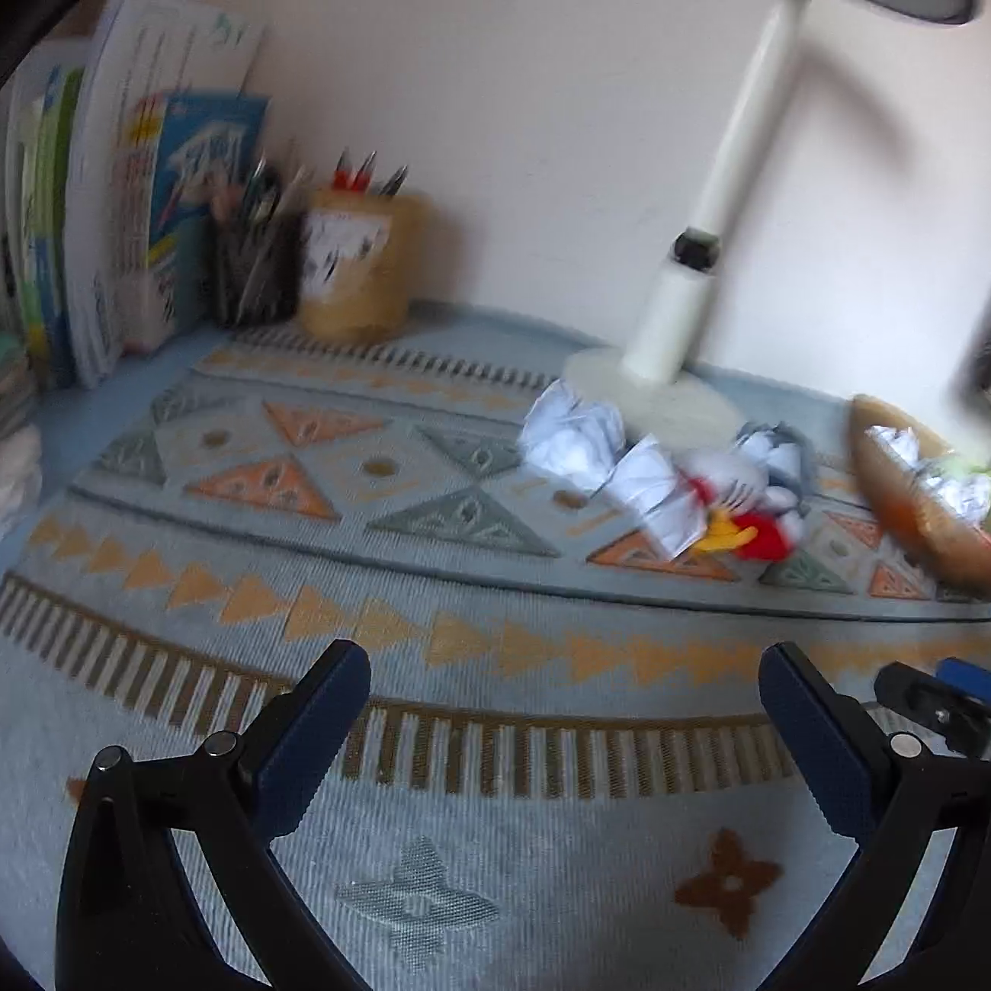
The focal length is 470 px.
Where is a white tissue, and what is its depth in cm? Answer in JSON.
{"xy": [572, 438], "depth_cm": 23.0}
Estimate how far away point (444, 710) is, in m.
0.141
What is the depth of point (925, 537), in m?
0.264
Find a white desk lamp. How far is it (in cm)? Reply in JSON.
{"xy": [661, 400], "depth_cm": 34.6}
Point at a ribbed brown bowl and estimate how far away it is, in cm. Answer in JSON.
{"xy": [953, 548], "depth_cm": 24.4}
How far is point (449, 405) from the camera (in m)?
0.287
